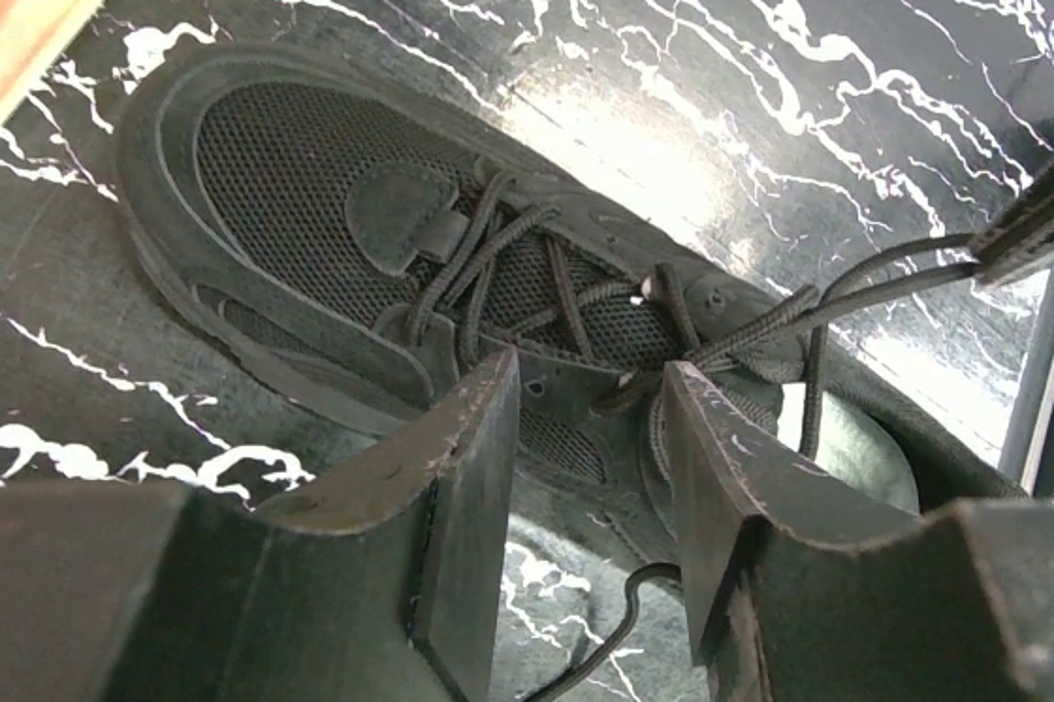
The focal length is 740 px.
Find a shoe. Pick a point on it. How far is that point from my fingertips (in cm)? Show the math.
Where the fingertips would meet: at (595, 379), depth ~ 14.9 cm
Shoe: at (328, 219), depth ~ 17.0 cm
Forward = object depth - fingertip depth = 17.0 - 14.9 = 2.1 cm
Right of the fingertips ~ -6.2 cm
Down from the fingertips ~ -3.4 cm
Straight-line distance = sqrt(forward**2 + right**2 + down**2) = sqrt(2.1**2 + (-6.2)**2 + (-3.4)**2) = 7.4 cm
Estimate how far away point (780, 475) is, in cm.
8.9
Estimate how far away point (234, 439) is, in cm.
21.9
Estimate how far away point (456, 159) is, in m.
0.19
